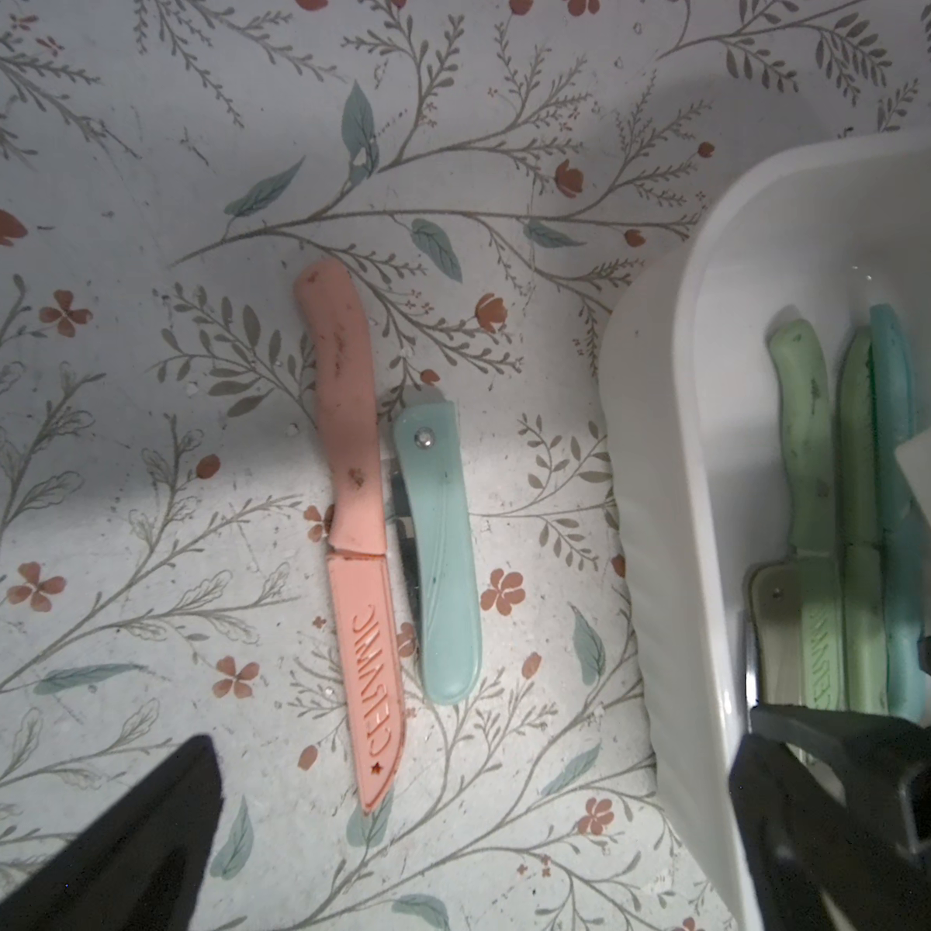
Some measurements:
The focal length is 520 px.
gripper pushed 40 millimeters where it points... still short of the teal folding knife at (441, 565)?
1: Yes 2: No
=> 1
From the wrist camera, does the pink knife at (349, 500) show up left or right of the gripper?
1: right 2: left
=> 2
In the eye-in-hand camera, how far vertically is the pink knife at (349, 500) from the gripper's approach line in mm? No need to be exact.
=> Up 4 millimeters
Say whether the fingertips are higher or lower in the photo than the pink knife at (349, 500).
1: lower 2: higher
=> 1
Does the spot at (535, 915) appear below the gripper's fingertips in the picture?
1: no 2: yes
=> 2
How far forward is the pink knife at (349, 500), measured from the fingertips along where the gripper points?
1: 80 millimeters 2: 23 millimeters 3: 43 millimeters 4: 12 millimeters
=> 1
